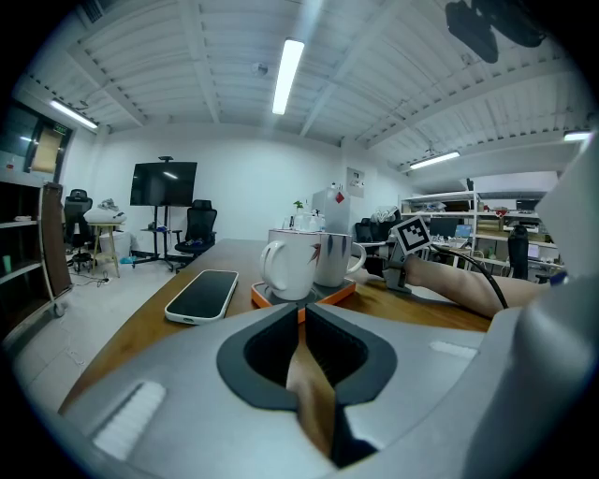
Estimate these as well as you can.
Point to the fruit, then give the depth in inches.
not found

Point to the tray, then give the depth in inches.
column 329, row 293, 8.7 inches

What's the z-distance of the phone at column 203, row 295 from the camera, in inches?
6.7 inches

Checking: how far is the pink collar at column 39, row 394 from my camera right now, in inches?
not in this picture

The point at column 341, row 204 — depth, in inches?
93.2 inches

